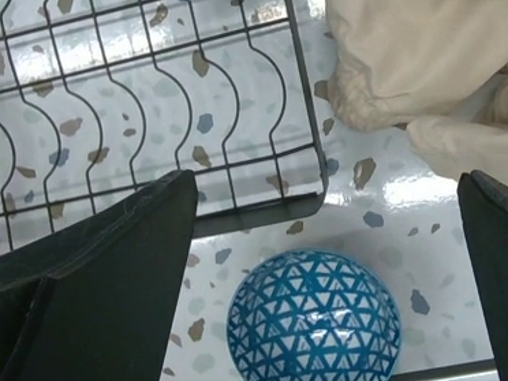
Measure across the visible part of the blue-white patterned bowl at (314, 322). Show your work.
Actual span ≈ 11.6 cm
Edge pixels: (229, 324), (399, 341)
Apparent span = √((399 - 229)² + (341 - 324)²) = 171 px
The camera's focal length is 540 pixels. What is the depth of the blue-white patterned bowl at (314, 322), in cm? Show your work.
Depth = focal length · actual span / apparent span = 540 · 11.6 / 171 = 36.6 cm
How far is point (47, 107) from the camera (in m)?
0.417
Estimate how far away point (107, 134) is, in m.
0.415
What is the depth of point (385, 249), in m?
0.408
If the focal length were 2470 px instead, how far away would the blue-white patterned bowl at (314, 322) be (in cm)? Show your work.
Depth = focal length · actual span / apparent span = 2470 · 11.6 / 171 = 167.6 cm
